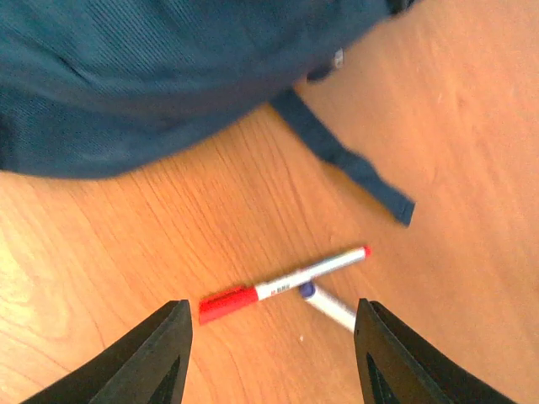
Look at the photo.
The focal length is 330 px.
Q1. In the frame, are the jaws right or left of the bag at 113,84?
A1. Right.

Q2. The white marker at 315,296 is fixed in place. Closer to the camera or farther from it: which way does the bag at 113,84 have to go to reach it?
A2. Farther.

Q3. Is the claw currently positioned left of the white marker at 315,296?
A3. Yes.

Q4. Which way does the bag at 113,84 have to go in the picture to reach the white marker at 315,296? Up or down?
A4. Down.

